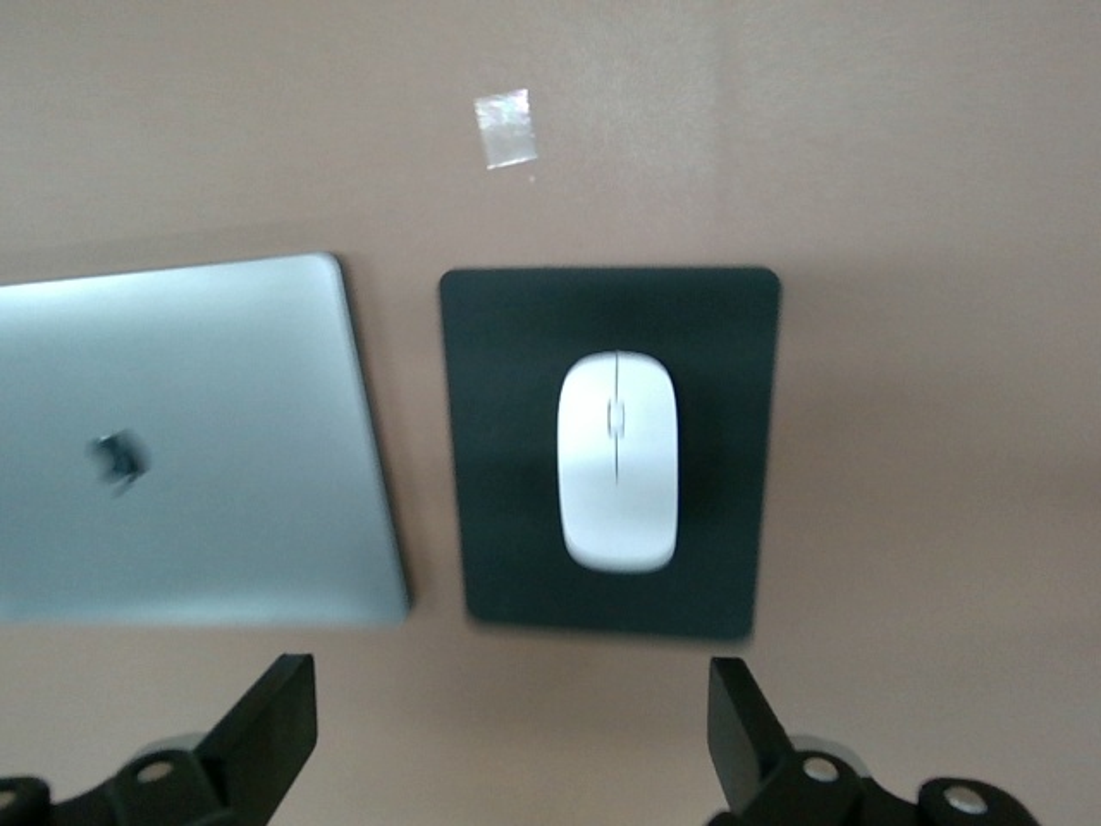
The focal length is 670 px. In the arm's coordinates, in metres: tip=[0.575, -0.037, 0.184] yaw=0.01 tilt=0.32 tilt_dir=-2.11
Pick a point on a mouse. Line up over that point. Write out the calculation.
Mouse: at (616, 400)
Spot straight below the gripper: (595, 419)
Gap right in the picture: about 0.010 m
Gap up in the picture: about 0.010 m
Picture right, in the arm's axes = (cos(yaw), sin(yaw)) = (cos(0.01), sin(0.01)) = (1.000, 0.010)
Picture up, in the arm's axes = (-sin(yaw), cos(yaw)) = (-0.010, 1.000)
Move = gap right * picture right + gap up * picture up = 0.010 * (1.000, 0.010) + 0.010 * (-0.010, 1.000) = (0.010, 0.010) m
Goal = tip + move = (0.575, -0.037) + (0.010, 0.010) = (0.585, -0.027) m
Distance to move = sqrt(0.010^2 + 0.010^2) = 0.014 m
Lined up to begin with (within 0.02 m)? 0.014 < 0.02, so yes
